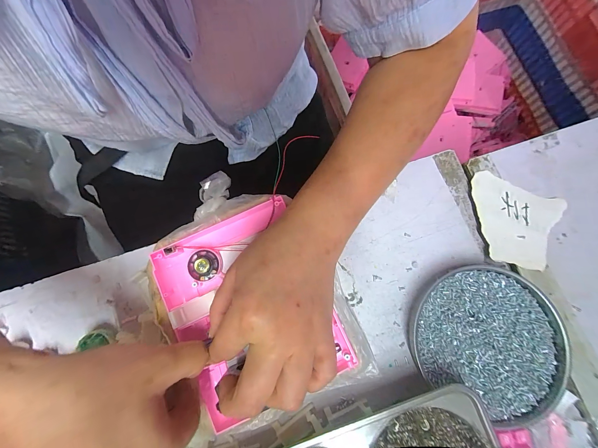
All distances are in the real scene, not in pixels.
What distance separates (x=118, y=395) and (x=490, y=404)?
295 mm

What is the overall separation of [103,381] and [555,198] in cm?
42.2

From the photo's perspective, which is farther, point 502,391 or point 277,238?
point 502,391

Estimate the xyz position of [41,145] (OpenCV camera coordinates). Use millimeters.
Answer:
(-600, -183, 602)

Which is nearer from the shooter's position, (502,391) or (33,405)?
(33,405)

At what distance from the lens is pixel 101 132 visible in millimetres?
212

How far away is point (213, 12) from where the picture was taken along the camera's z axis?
0.553ft

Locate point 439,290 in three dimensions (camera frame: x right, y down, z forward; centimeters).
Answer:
(14.1, 6.7, 26.0)

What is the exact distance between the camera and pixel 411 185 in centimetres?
29.0

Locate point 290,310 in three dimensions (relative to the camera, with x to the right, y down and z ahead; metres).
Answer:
(-0.005, 0.056, 0.167)

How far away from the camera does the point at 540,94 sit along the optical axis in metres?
0.911

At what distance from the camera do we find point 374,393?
0.823 feet

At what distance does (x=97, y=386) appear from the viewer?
137mm

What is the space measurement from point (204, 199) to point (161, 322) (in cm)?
12.1

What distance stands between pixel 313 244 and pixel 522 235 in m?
0.234

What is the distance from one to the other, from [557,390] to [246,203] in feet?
1.098

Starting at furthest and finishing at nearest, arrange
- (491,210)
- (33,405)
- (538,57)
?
(538,57) → (491,210) → (33,405)

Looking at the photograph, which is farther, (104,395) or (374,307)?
(374,307)

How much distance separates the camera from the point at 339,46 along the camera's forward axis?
725mm

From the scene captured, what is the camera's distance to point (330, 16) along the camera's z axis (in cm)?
21.1

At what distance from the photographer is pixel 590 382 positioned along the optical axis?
9.71 inches

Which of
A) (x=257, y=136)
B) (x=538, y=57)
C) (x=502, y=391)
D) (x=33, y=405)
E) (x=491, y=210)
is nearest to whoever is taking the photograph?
(x=33, y=405)

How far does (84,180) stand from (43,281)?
13.9 centimetres
